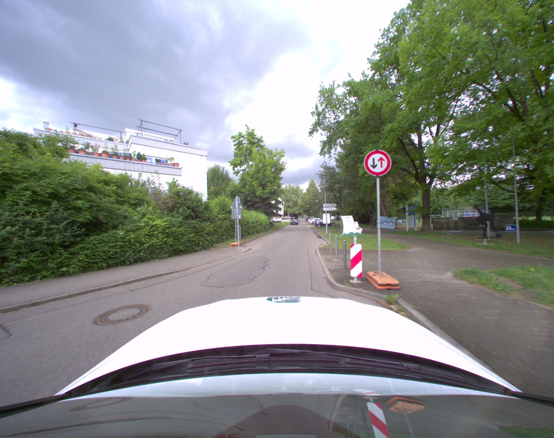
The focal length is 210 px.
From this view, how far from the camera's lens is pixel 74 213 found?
19.9ft

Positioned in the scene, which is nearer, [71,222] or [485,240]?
[71,222]

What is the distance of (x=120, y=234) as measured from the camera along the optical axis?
7.03 meters

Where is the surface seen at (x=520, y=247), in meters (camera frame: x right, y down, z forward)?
(12.54, 1.55, 10.85)

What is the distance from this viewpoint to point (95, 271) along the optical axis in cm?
634

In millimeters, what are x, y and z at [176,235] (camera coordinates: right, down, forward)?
(-4550, 746, 9071)

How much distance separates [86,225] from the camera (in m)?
6.90

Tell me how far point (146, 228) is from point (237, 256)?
12.2 ft

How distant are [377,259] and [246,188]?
23.2 meters

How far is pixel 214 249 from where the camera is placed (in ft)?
37.8

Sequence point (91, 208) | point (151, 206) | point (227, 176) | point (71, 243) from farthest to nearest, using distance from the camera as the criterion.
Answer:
point (227, 176) > point (151, 206) > point (91, 208) > point (71, 243)

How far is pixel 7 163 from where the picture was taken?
5.14 metres

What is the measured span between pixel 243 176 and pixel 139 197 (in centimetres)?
2164

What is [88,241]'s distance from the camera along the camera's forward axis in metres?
6.41

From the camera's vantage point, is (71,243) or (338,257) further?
(338,257)

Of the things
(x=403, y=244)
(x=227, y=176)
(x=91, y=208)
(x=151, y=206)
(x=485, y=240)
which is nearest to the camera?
(x=91, y=208)

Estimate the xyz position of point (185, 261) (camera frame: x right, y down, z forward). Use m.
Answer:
(-3.69, 1.65, 8.04)

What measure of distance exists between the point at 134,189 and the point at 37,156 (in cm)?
328

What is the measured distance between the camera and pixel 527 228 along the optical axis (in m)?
23.3

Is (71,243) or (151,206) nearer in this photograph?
(71,243)

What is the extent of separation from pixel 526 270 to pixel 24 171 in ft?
42.3

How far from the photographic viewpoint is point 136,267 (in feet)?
22.8

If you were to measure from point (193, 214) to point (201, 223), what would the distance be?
0.71 metres
